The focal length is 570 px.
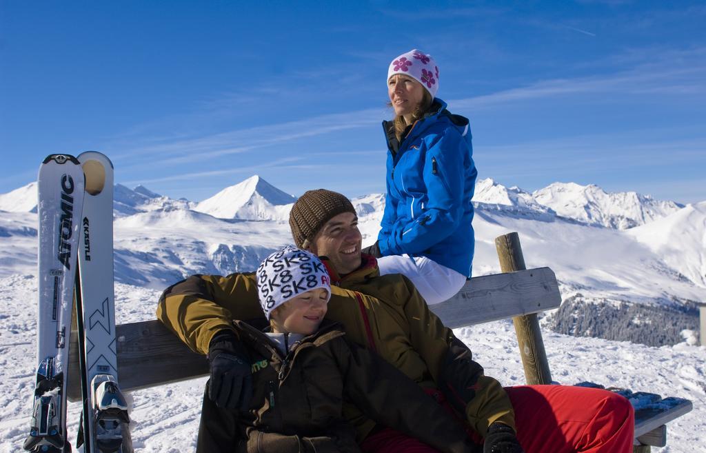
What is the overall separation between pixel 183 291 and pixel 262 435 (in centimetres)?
74

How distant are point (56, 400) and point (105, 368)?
0.76 feet

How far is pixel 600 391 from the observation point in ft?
7.63

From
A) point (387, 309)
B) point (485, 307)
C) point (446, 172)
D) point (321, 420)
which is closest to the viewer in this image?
point (321, 420)

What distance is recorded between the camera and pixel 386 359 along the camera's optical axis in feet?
7.93

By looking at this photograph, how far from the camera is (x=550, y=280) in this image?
14.6 feet

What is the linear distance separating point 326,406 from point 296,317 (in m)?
0.37

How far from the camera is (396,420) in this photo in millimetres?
2199

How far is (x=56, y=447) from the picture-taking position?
2064mm

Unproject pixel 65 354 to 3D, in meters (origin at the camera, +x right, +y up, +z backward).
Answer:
(-1.18, -0.52, -2.32)

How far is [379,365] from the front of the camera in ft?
7.38

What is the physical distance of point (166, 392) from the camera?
5383 millimetres

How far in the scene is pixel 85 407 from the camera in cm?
224

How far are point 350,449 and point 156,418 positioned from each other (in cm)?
314

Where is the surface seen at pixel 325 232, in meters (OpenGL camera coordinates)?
(-0.13, -0.03, -2.73)

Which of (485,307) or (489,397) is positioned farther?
(485,307)

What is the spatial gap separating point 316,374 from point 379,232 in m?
1.64

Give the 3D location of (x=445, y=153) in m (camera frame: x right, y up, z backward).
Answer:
(0.51, 0.41, -3.16)

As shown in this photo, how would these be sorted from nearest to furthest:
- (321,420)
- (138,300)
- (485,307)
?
1. (321,420)
2. (485,307)
3. (138,300)

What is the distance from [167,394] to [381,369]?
12.3 feet

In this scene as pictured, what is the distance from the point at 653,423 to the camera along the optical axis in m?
3.02

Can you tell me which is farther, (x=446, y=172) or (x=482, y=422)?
(x=446, y=172)
